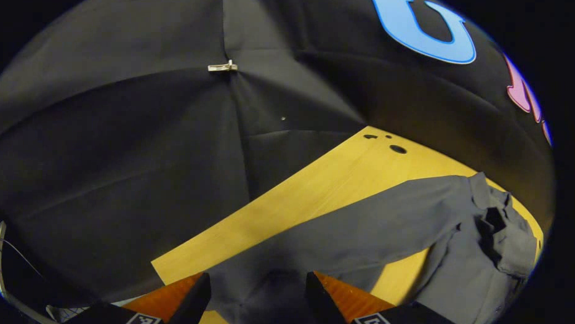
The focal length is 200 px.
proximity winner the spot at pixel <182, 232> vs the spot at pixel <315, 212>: spot at pixel <315, 212>
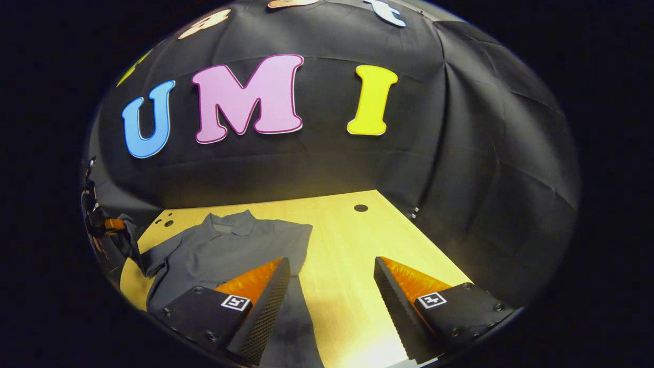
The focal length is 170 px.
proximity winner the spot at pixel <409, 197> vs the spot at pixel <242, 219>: spot at pixel <242, 219>
